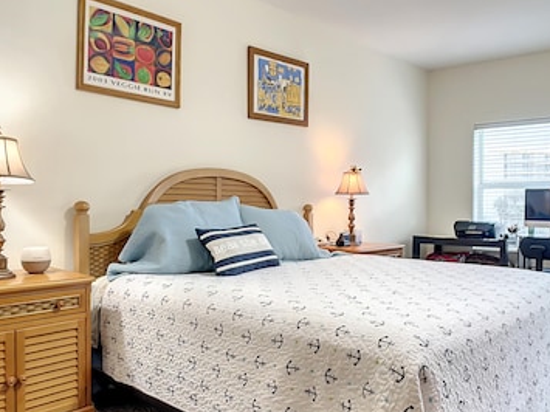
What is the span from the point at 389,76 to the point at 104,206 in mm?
3339

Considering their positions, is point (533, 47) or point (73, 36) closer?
point (73, 36)

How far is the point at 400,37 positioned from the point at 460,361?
12.3 ft

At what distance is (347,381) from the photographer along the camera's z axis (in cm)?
144

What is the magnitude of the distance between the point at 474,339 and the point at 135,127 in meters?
2.34

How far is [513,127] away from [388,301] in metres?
4.09

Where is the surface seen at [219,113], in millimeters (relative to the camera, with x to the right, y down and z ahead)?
(-388, -646, 3564)

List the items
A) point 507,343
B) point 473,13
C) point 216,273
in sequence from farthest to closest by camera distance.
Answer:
point 473,13
point 216,273
point 507,343

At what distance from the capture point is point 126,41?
3.04 metres

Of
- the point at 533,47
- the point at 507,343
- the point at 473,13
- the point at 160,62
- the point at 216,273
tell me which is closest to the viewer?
the point at 507,343

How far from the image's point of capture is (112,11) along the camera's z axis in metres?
2.96

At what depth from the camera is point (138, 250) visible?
275 cm

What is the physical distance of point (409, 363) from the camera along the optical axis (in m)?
1.31

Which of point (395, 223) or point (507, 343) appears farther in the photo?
point (395, 223)

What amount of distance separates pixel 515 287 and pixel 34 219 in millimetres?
2409

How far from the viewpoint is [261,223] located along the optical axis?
3163 mm

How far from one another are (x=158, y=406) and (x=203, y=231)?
917mm

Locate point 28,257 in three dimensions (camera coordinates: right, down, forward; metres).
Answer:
(-1.16, 0.25, 2.40)

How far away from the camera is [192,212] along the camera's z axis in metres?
2.91

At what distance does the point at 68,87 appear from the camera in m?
2.83

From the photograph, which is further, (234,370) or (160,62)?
(160,62)

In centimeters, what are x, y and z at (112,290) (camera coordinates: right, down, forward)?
(-81, 43, 252)

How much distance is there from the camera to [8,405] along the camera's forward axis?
2.11m
